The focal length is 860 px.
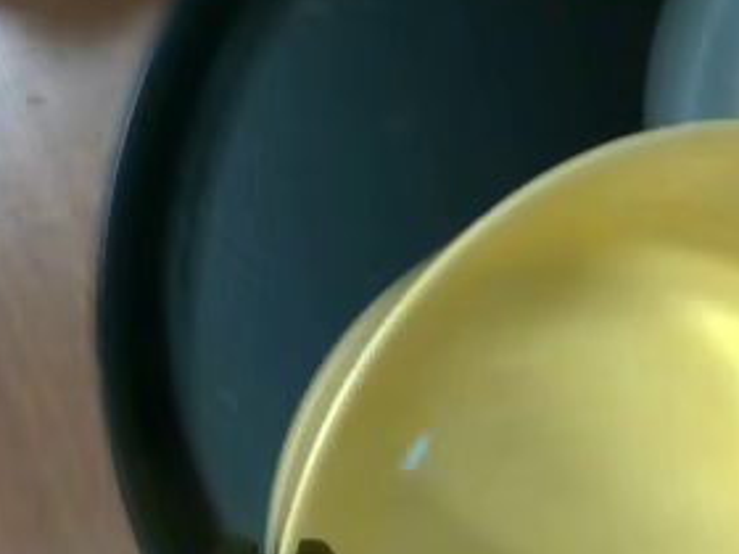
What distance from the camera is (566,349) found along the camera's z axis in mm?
129

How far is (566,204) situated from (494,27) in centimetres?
14.8

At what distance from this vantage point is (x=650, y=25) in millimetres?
247

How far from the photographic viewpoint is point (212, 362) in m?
0.252

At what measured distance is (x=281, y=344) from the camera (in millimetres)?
251

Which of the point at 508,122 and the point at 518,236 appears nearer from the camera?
the point at 518,236

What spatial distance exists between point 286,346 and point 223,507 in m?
0.051

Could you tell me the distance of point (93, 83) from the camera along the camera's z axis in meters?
0.268

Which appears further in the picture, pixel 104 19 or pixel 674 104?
pixel 104 19

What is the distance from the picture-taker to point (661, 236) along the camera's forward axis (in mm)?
124

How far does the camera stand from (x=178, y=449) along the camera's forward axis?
24.9 cm

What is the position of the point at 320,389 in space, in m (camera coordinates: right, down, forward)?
(-0.015, 0.032, 0.245)

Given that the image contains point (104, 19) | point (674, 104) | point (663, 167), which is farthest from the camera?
point (104, 19)

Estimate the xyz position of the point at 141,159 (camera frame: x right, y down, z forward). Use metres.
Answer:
(-0.068, -0.035, 0.248)

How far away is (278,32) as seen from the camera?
0.851ft

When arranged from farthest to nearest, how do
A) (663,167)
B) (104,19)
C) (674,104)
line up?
(104,19) > (674,104) > (663,167)

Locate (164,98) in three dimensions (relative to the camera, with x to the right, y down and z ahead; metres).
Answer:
(-0.061, -0.053, 0.249)

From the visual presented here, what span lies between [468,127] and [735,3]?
0.076 meters

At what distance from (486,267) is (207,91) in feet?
0.517

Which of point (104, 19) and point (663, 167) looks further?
point (104, 19)

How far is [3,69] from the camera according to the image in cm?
27.3

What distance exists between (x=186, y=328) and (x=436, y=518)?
143 mm

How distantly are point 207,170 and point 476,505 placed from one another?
0.159 meters
